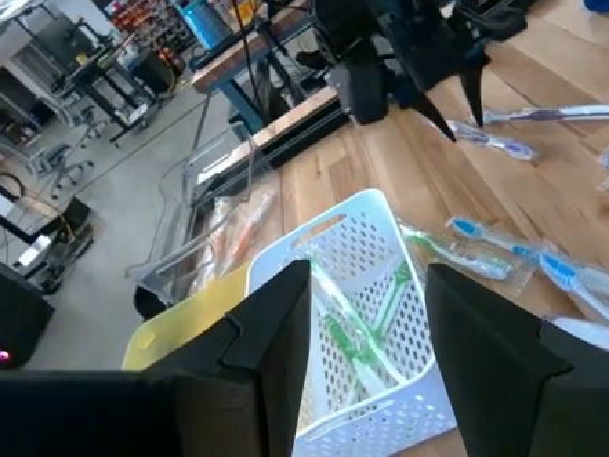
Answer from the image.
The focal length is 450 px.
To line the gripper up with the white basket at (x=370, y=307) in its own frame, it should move 0.025 meters to the right and 0.166 meters down.
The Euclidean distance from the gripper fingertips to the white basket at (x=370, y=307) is 0.309 meters.
